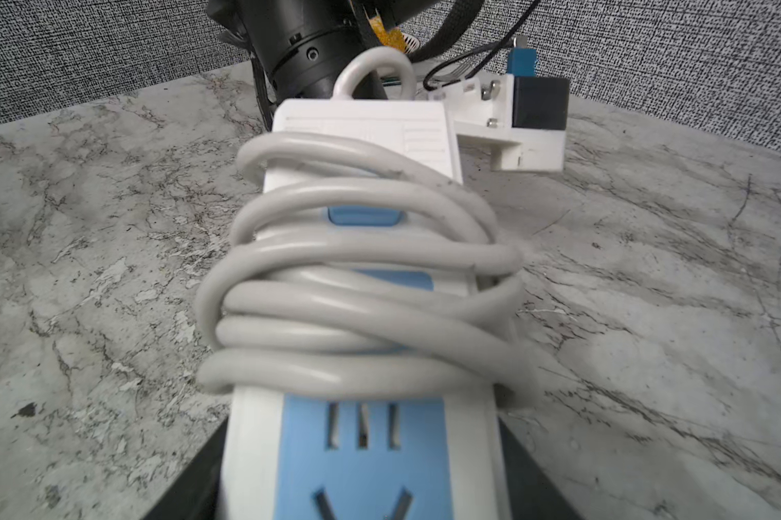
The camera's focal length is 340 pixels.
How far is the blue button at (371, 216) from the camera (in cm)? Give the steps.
Real size ≈ 1.7 cm
Endpoints: (328, 215), (401, 217)
Size in pixels = sqrt((401 - 328)^2 + (217 - 215)^2) = 73 px
Depth = focal length * real size / size in pixels = 340 * 1.7 / 73 = 7.9 cm
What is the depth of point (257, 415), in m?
0.067
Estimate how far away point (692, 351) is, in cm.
21.1
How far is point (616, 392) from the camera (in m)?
0.195
